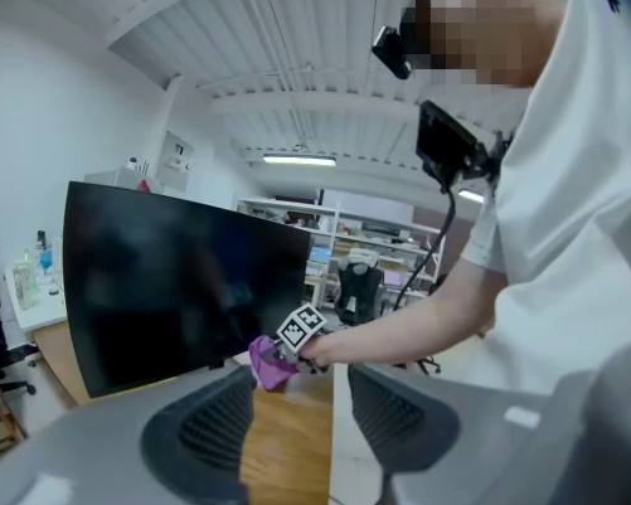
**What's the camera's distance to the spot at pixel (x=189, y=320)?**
Roughly 29.3 centimeters.

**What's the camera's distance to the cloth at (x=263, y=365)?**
Roughly 41.8 centimeters.

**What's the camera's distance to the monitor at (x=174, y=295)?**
Roughly 26.8 centimeters.

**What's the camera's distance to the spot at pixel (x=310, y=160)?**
Roughly 258.4 centimeters.

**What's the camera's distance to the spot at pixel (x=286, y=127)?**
Roughly 250.9 centimeters.

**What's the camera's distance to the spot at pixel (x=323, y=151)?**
Roughly 305.9 centimeters.

